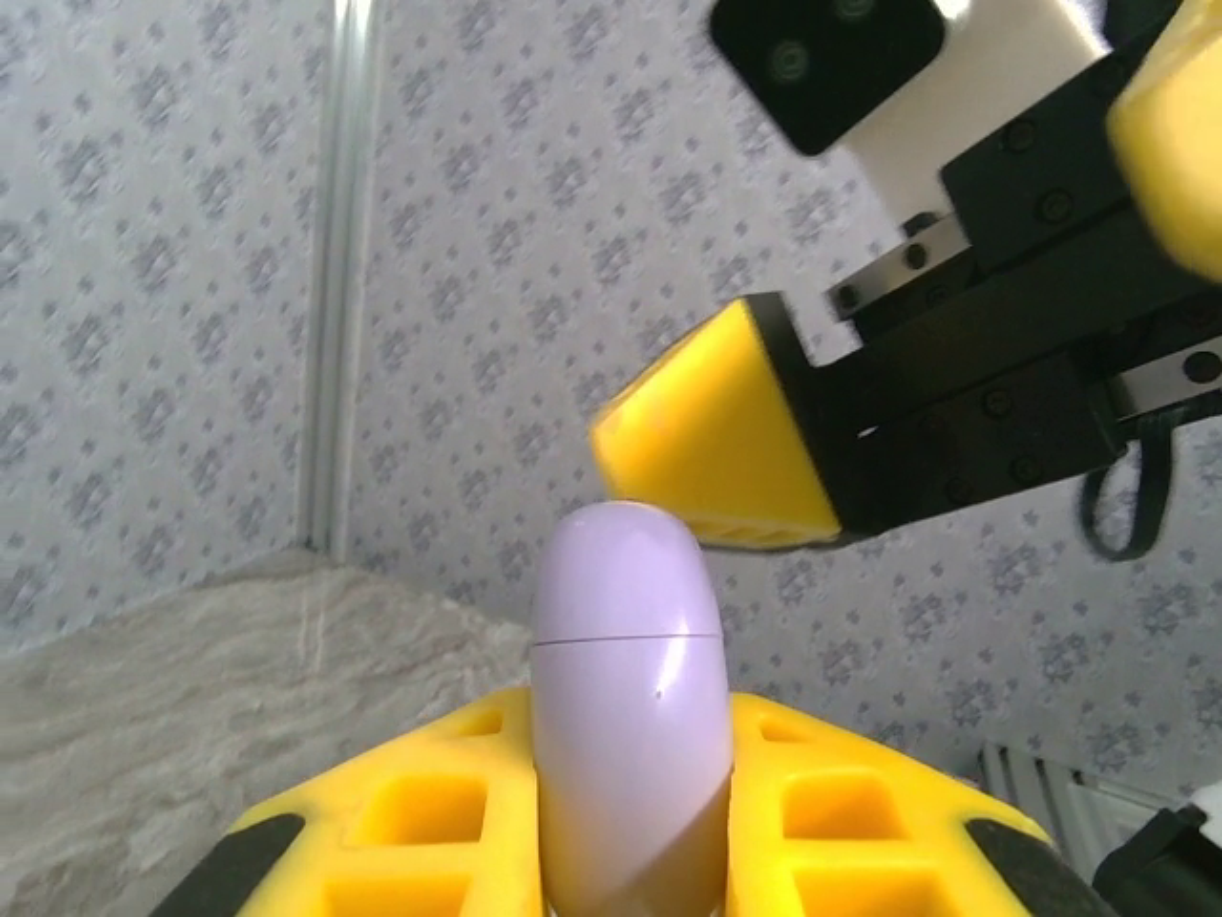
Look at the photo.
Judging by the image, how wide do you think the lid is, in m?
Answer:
0.017
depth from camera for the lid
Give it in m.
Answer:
0.072
